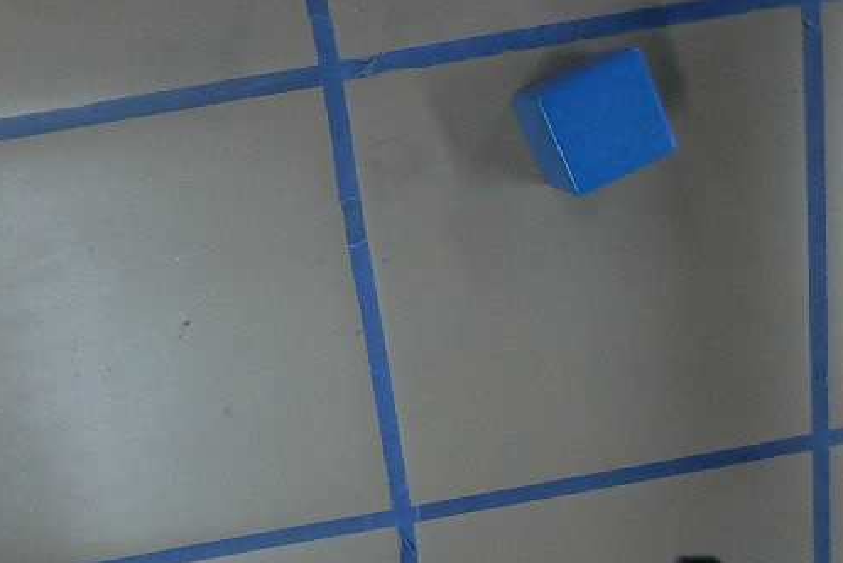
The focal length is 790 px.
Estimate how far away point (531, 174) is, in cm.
39.4
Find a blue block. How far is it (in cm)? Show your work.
Location: (595, 125)
Edge pixels: (534, 151), (657, 96)
Size in pixels = √((657 − 534)² + (151 − 96)²) = 135 px
Real size ≈ 6.0 cm
Depth = focal length × real size ÷ size in pixels = 790 × 6.0 ÷ 135 = 35.1 cm
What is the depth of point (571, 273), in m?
0.41
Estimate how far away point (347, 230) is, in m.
0.40
